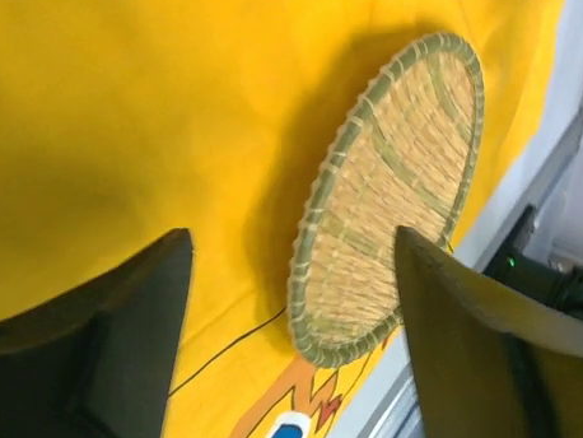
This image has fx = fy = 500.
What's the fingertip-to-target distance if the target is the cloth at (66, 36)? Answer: The fingertips are 8.1 cm from the cloth at (66, 36).
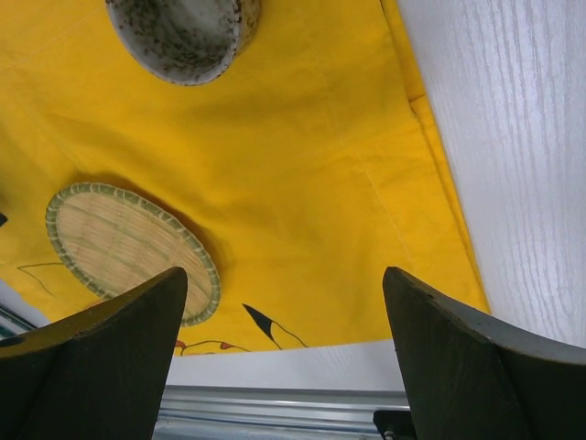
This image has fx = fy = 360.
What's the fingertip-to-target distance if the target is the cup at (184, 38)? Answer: The fingertips are 15.5 cm from the cup at (184, 38).
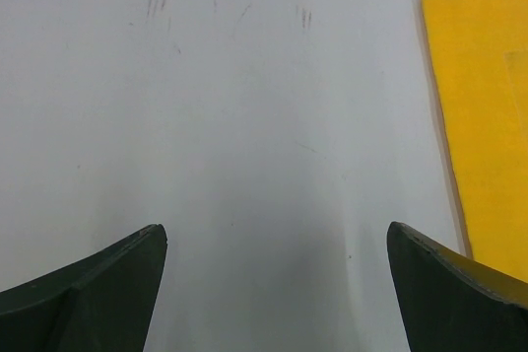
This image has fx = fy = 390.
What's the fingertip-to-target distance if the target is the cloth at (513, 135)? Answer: The fingertips are 14.2 cm from the cloth at (513, 135).
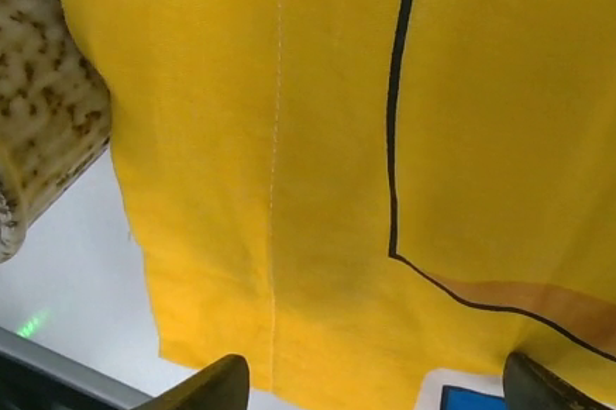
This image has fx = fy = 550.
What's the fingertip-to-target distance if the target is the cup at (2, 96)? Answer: The fingertips are 9.9 cm from the cup at (2, 96).
